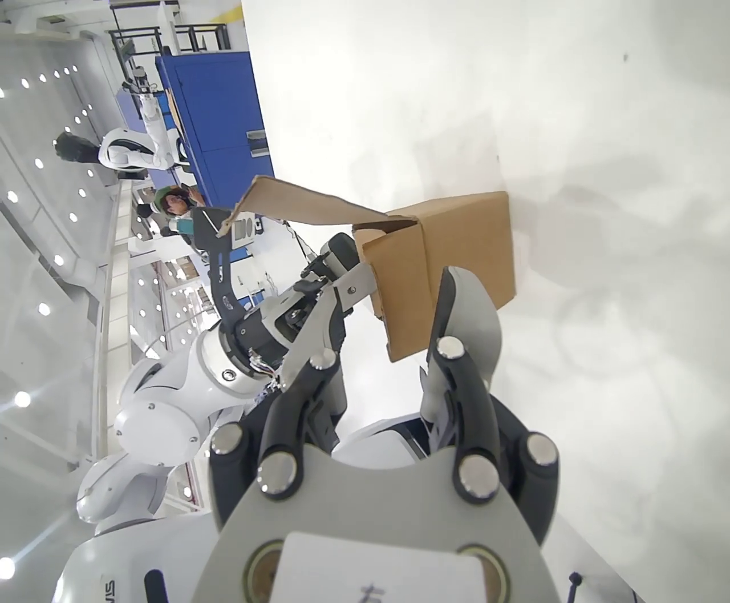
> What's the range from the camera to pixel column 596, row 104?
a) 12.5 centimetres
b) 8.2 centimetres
a
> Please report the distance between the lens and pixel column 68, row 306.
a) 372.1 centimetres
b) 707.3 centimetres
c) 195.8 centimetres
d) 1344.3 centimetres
a
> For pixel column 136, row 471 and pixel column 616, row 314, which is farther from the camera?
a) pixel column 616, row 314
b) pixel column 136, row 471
b
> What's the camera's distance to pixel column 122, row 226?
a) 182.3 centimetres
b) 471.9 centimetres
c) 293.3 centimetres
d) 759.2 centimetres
b
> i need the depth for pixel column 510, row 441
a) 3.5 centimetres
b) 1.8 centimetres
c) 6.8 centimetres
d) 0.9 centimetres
c
